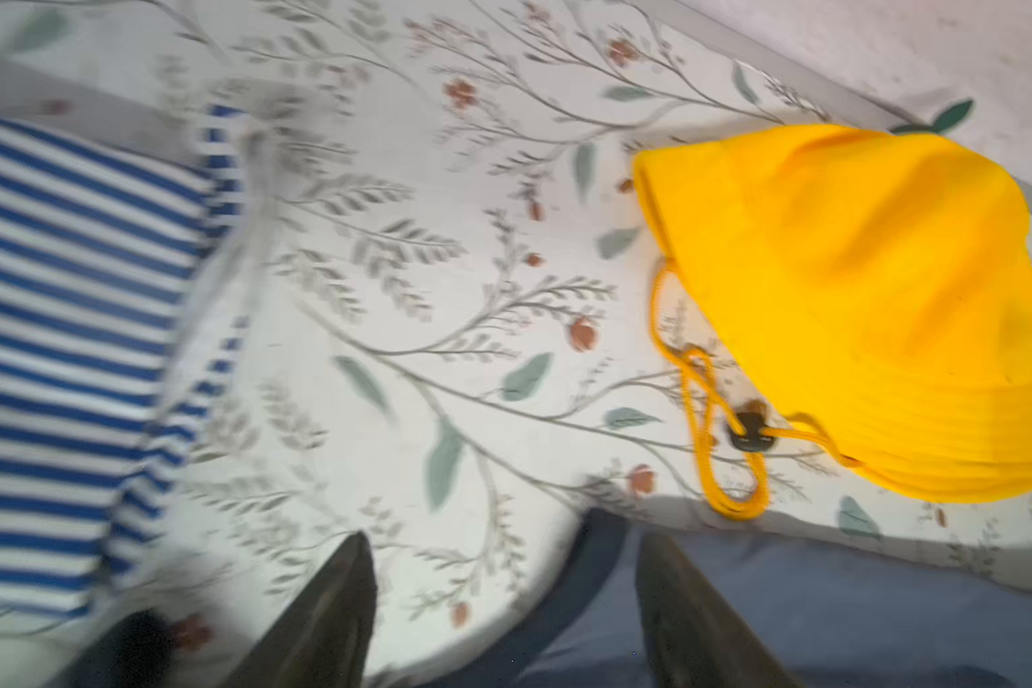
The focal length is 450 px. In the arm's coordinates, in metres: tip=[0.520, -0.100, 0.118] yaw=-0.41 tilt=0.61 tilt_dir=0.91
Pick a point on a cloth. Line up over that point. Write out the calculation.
Cloth: at (881, 630)
Spot straight below the gripper: (467, 454)
Gap right in the image ≈ 0.215 m
Gap up in the image ≈ -0.090 m
Image right, in the arm's axes = (cos(yaw), sin(yaw)) = (cos(-0.41), sin(-0.41)) = (0.917, -0.399)
Image up, in the arm's axes = (-sin(yaw), cos(yaw)) = (0.399, 0.917)
Move = gap right × image right + gap up × image up = 0.215 × (0.917, -0.399) + (-0.090) × (0.399, 0.917) = (0.161, -0.168) m
Target = tip + move = (0.520, -0.100) + (0.161, -0.168) = (0.681, -0.268) m
Length of the move = √(0.161² + (-0.168)²) = 0.233 m
Lined up to begin with (within 0.02 m)? 0.233 ≥ 0.02, so no
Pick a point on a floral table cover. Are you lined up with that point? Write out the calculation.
Floral table cover: at (453, 398)
Spot straight below the gripper: (467, 454)
Gap right in the image ≈ -0.007 m
Gap up in the image ≈ 0.024 m
Image right, in the arm's axes = (cos(yaw), sin(yaw)) = (cos(-0.41), sin(-0.41)) = (0.917, -0.399)
Image up, in the arm's axes = (-sin(yaw), cos(yaw)) = (0.399, 0.917)
Move = gap right × image right + gap up × image up = -0.007 × (0.917, -0.399) + 0.024 × (0.399, 0.917) = (0.003, 0.025) m
Target = tip + move = (0.520, -0.100) + (0.003, 0.025) = (0.523, -0.075) m
Length of the move = √(0.003² + 0.025²) = 0.025 m
Lined up (within 0.02 m)? 0.025 ≥ 0.02, so no
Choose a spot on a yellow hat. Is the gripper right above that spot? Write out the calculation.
Yellow hat: at (841, 240)
Spot straight below the gripper: (467, 454)
Gap right in the image ≈ 0.183 m
Gap up in the image ≈ 0.095 m
Image right, in the arm's axes = (cos(yaw), sin(yaw)) = (cos(-0.41), sin(-0.41)) = (0.917, -0.399)
Image up, in the arm's axes = (-sin(yaw), cos(yaw)) = (0.399, 0.917)
Move = gap right × image right + gap up × image up = 0.183 × (0.917, -0.399) + 0.095 × (0.399, 0.917) = (0.206, 0.014) m
Target = tip + move = (0.520, -0.100) + (0.206, 0.014) = (0.726, -0.086) m
Length of the move = √(0.206² + 0.014²) = 0.206 m
Lined up (within 0.02 m)? 0.206 ≥ 0.02, so no
